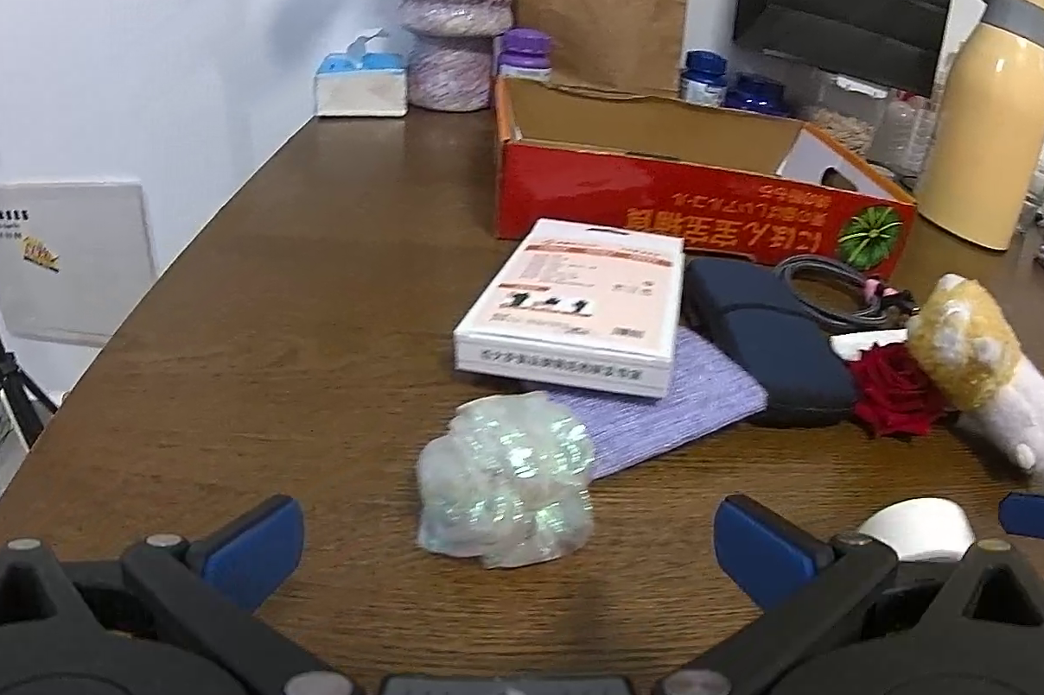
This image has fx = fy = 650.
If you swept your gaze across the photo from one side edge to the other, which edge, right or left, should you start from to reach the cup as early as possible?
Right.

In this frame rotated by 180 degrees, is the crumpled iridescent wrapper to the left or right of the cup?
Right.

